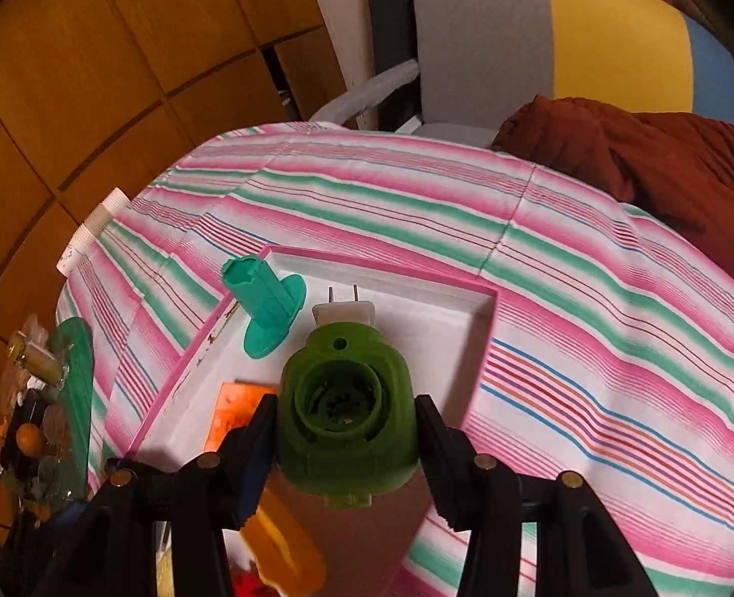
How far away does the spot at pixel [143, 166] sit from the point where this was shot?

621 millimeters

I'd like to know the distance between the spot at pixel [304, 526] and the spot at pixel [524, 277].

217 millimeters

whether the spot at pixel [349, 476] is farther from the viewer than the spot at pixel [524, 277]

No

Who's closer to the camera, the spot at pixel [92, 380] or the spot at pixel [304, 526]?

The spot at pixel [304, 526]

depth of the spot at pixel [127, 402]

213 millimeters

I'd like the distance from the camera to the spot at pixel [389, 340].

200 millimeters

